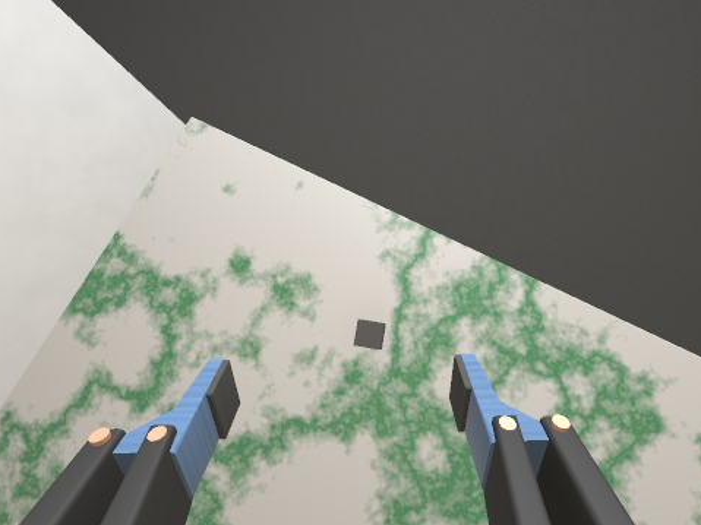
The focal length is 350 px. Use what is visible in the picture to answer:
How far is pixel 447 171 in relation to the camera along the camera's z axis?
3.708 ft

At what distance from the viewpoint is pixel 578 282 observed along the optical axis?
3.223 ft

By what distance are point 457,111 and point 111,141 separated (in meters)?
0.990

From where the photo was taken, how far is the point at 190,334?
0.499 m

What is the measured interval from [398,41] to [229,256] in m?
1.146

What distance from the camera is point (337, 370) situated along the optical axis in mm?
451

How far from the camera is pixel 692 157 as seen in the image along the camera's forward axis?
0.994 metres

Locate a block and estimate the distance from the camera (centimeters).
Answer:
[369,334], 42.2 centimeters

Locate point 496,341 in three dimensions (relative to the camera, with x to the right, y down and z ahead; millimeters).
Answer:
(186, 100, 422)

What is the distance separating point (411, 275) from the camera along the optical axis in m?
0.459

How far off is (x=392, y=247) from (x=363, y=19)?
1.215 m

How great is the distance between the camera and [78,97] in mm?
530

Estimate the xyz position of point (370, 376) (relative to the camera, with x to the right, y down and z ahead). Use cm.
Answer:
(2.9, 14.6, 44.2)

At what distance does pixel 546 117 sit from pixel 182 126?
1.071 meters

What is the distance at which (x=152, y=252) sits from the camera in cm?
53.6
